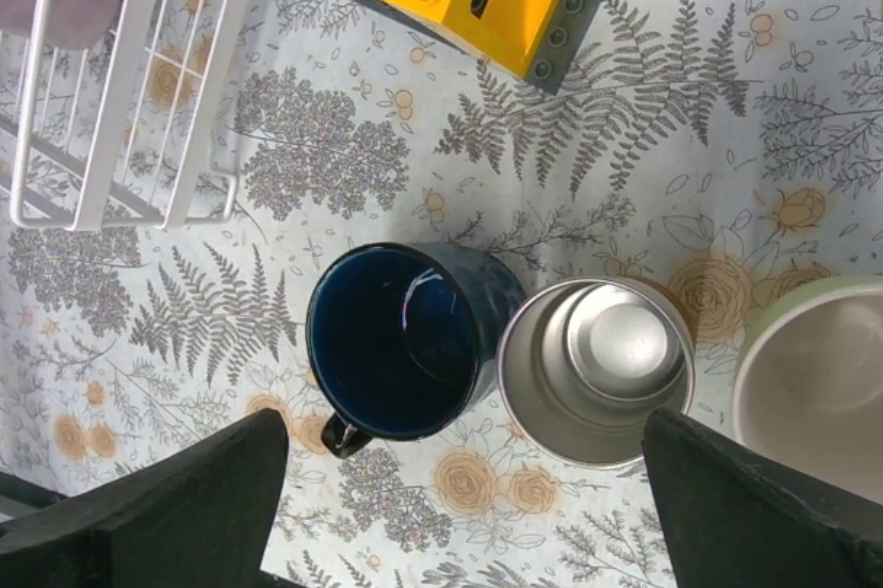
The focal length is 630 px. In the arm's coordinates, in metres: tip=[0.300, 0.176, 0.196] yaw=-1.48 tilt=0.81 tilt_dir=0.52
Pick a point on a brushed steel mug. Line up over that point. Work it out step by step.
Brushed steel mug: at (596, 343)
Spot straight below the gripper: (621, 324)
Gap right in the image ~ -0.013 m
Gap up in the image ~ -0.010 m
Image right, in the arm's axes = (cos(yaw), sin(yaw)) = (cos(-1.48), sin(-1.48)) = (0.091, -0.996)
Image up, in the arm's axes = (-sin(yaw), cos(yaw)) = (0.996, 0.091)
Move = gap right * image right + gap up * image up = -0.013 * (0.091, -0.996) + (-0.010) * (0.996, 0.091) = (-0.011, 0.012) m
Goal = tip + move = (0.300, 0.176) + (-0.011, 0.012) = (0.289, 0.188) m
Distance to move = sqrt((-0.011)**2 + 0.012**2) = 0.016 m
Lined up to begin with (within 0.02 m)? 0.016 < 0.02, so yes
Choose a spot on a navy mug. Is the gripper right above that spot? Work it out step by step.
Navy mug: at (413, 305)
Spot straight below the gripper: (621, 324)
Gap right in the image ~ -0.115 m
Gap up in the image ~ 0.007 m
Image right, in the arm's axes = (cos(yaw), sin(yaw)) = (cos(-1.48), sin(-1.48)) = (0.091, -0.996)
Image up, in the arm's axes = (-sin(yaw), cos(yaw)) = (0.996, 0.091)
Move = gap right * image right + gap up * image up = -0.115 * (0.091, -0.996) + 0.007 * (0.996, 0.091) = (-0.003, 0.115) m
Goal = tip + move = (0.300, 0.176) + (-0.003, 0.115) = (0.297, 0.291) m
Distance to move = sqrt((-0.003)**2 + 0.115**2) = 0.115 m
Lined up (within 0.02 m)? 0.115 >= 0.02, so no
